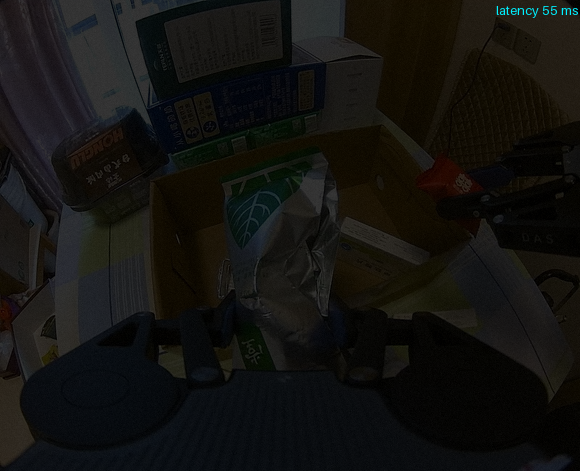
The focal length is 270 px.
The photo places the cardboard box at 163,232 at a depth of 29.3 centimeters.
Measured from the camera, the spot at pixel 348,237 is 33.0 centimeters away.
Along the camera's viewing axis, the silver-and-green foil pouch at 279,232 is 13.4 centimeters out.
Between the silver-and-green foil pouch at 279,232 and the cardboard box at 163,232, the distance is 21.2 centimeters.
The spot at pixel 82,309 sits 34.2 centimeters from the camera.
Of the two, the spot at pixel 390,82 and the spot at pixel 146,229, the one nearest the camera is the spot at pixel 146,229.
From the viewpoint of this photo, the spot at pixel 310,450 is 3.7 centimeters away.
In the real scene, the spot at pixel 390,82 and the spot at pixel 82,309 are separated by 95.2 centimeters, point to point.
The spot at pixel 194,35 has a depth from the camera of 25.8 centimeters.
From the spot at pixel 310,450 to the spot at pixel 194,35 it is 37.9 centimeters.
